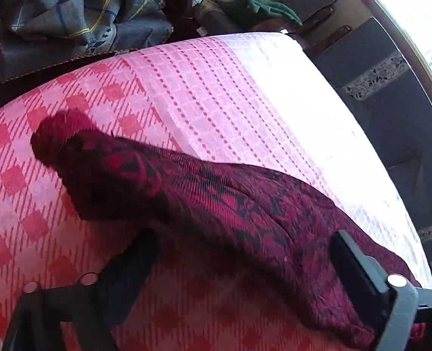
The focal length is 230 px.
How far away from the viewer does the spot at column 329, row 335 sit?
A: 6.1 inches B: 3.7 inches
A
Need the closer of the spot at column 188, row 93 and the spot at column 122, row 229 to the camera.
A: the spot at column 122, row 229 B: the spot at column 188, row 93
A
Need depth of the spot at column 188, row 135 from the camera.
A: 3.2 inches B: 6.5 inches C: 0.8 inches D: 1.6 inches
B
